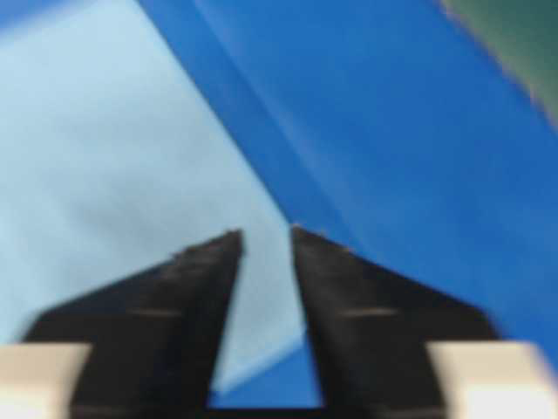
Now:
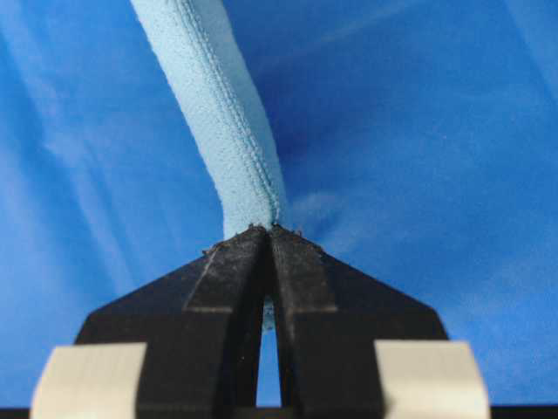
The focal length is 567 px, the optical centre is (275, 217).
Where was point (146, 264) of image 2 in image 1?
out of view
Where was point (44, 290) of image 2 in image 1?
out of view
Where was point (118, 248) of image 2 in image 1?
out of view
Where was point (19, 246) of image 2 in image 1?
out of view
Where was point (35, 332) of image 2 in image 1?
out of view
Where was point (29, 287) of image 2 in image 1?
out of view
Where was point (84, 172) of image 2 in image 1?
out of view
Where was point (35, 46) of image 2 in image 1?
out of view
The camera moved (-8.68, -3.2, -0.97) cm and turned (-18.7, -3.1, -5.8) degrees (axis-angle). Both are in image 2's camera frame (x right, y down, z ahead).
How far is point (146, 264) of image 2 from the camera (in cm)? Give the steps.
Same point in image 1: out of view, so can't triangulate
Estimated depth: about 30.9 cm
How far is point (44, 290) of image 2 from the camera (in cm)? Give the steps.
Same point in image 1: out of view, so can't triangulate
Estimated depth: about 31.0 cm
